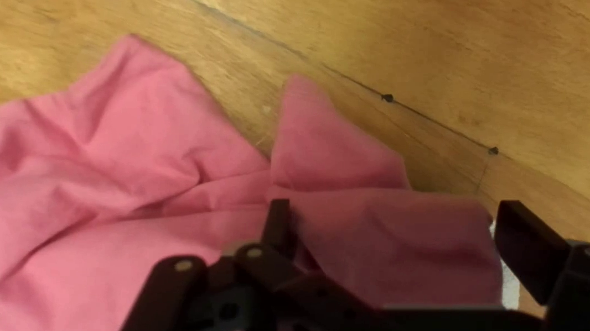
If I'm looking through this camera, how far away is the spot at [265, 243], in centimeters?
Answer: 12 cm
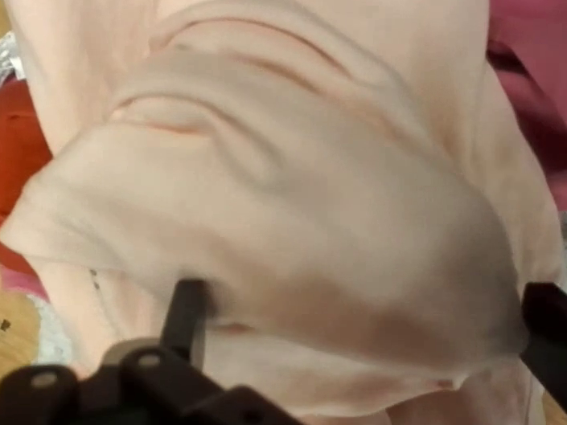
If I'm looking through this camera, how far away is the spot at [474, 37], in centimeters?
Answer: 20 cm
